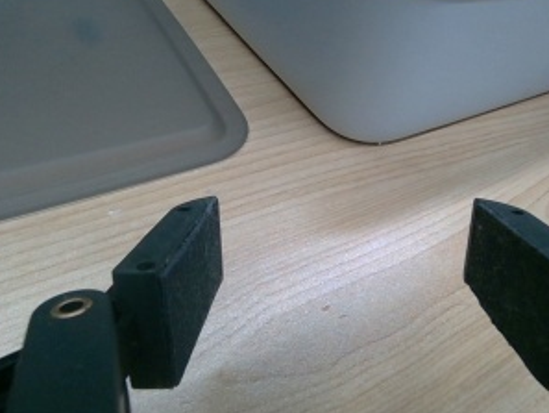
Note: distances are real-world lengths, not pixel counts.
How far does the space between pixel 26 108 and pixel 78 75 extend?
33 mm

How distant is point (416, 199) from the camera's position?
0.576 feet

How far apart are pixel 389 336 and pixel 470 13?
0.133 meters

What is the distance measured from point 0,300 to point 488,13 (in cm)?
21.1

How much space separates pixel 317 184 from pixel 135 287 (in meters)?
0.117

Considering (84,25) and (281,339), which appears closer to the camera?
(281,339)

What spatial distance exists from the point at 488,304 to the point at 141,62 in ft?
0.680

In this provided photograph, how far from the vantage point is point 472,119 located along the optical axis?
0.225 metres

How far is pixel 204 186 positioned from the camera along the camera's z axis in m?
0.169

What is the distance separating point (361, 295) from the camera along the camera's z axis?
5.54 inches

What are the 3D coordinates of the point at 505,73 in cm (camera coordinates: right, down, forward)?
(12.5, -7.2, 20.5)

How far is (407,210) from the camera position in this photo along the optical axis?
17.0cm

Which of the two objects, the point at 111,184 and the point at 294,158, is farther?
the point at 294,158

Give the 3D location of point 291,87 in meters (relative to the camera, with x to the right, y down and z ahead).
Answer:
(0.009, -0.062, 0.209)

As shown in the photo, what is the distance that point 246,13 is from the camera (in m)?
0.225

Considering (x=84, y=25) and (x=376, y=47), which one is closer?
(x=376, y=47)

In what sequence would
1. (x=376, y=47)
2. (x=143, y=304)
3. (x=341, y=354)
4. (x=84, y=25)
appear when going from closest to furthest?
(x=143, y=304), (x=341, y=354), (x=376, y=47), (x=84, y=25)

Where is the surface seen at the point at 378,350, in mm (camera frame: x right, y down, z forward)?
(34, 47, 127)

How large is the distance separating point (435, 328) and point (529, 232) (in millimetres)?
69

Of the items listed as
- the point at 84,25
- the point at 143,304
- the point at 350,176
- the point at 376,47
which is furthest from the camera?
the point at 84,25

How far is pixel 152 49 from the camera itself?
0.233 m

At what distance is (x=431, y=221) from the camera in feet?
0.548

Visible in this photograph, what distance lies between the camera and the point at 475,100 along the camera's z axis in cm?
21.3
